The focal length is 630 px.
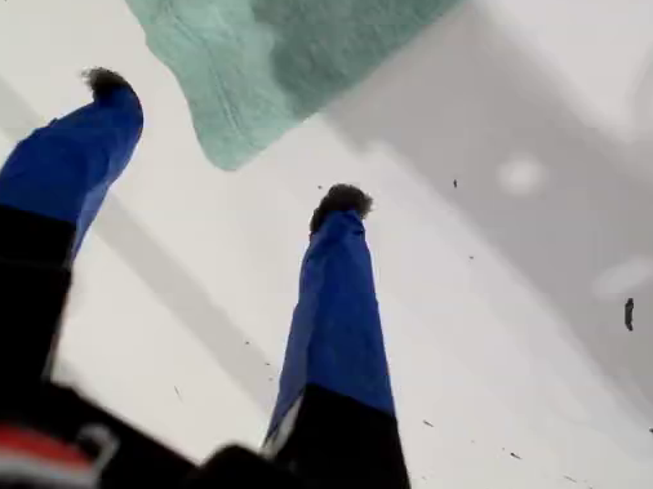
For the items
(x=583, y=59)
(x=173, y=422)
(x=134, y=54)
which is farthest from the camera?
(x=173, y=422)

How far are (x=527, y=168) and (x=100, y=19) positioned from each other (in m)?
0.15

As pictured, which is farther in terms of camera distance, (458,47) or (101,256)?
(101,256)

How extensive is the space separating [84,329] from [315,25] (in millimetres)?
223

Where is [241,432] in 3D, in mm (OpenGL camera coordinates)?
(-43, -96, -319)

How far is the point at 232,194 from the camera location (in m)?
0.24

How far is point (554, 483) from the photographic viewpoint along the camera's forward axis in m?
0.24

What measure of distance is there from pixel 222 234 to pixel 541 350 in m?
0.13

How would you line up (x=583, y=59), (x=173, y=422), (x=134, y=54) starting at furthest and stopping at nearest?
(x=173, y=422), (x=134, y=54), (x=583, y=59)

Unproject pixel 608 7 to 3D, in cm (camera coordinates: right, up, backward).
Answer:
(6.8, 5.7, -15.6)

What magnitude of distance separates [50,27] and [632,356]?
9.19 inches

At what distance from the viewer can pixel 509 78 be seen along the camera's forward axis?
175 millimetres

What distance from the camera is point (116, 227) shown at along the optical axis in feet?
0.92

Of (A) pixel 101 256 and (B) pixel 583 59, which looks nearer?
(B) pixel 583 59

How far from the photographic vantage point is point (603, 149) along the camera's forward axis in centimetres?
17.3

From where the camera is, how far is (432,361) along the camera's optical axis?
0.785 feet

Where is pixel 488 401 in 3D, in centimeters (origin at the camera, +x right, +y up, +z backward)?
(6.0, -5.9, -23.7)

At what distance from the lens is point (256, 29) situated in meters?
0.20

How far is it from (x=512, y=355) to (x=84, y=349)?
9.28 inches

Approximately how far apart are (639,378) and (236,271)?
151 millimetres

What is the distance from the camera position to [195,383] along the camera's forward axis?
12.43 inches

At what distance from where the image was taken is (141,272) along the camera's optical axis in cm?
29.0
